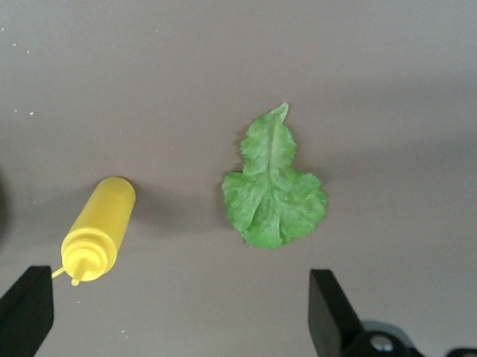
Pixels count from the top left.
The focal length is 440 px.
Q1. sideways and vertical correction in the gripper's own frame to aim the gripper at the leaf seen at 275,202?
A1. 8.4 cm right / 7.4 cm down

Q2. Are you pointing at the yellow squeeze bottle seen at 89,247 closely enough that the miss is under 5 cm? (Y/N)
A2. N

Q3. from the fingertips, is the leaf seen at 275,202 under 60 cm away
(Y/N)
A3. Y

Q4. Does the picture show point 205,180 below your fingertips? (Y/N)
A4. N

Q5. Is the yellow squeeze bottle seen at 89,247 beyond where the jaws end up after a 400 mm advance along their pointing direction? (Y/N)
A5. N

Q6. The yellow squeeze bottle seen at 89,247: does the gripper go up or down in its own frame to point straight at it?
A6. down

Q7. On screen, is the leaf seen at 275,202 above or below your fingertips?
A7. above

